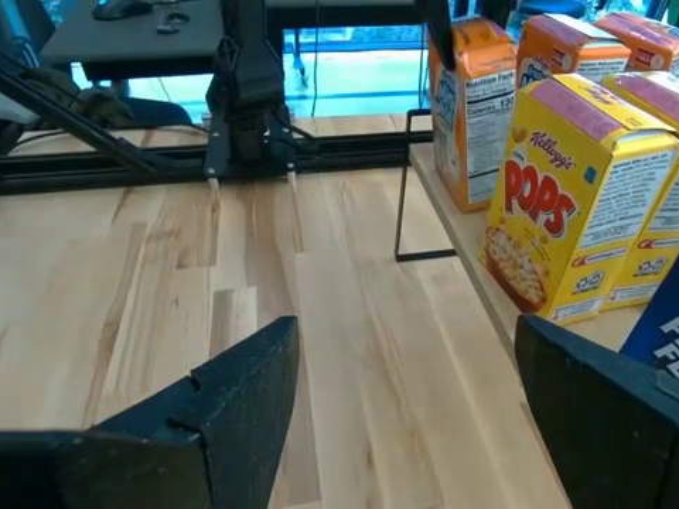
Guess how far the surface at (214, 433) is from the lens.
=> It's about 6.4 cm away.
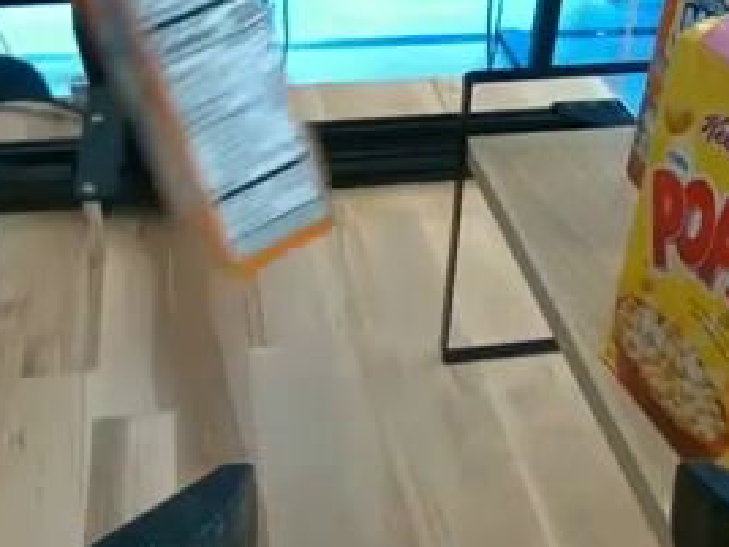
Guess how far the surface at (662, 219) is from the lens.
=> It's about 26.5 cm away.
